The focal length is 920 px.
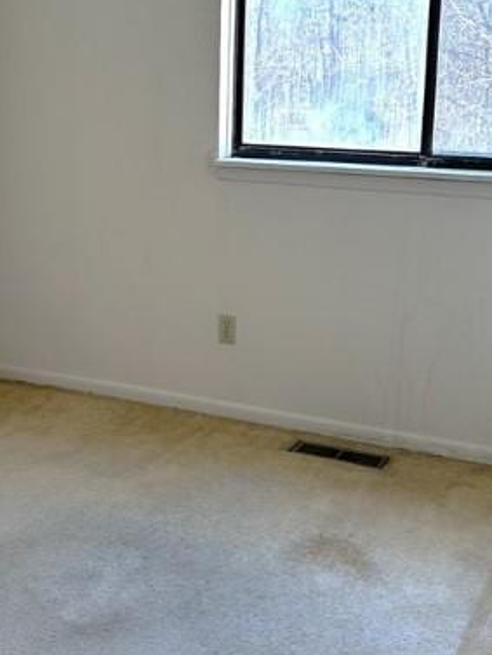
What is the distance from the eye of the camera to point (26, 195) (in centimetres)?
394

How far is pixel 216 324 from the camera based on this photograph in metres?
3.75

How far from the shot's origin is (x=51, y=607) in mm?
2427

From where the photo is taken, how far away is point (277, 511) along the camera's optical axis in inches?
119

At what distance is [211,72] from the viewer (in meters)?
3.50

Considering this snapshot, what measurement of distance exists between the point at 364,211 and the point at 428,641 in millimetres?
1597

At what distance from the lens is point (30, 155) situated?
3889 mm

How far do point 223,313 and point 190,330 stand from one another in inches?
6.7

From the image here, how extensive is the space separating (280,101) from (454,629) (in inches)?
78.7

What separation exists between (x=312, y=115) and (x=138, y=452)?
4.70 ft

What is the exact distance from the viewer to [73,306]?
3971 mm

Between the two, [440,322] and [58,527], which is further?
[440,322]

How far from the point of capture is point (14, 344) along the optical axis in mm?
4130

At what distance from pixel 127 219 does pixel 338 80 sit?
3.41 ft

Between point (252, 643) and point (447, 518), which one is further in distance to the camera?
point (447, 518)

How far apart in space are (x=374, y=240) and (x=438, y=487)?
2.97 ft

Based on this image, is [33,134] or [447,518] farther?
[33,134]

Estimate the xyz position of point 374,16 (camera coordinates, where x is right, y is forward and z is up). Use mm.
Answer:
(471, 3291, 1136)

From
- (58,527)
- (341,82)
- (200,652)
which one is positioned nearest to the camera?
(200,652)

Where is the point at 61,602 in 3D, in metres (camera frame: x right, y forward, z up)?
(-0.48, 2.45, -0.71)

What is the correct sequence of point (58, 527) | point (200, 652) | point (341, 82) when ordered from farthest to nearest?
point (341, 82)
point (58, 527)
point (200, 652)

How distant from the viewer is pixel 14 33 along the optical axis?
3.79 metres

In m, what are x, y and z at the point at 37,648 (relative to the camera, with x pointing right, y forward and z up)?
(-0.50, 2.25, -0.76)
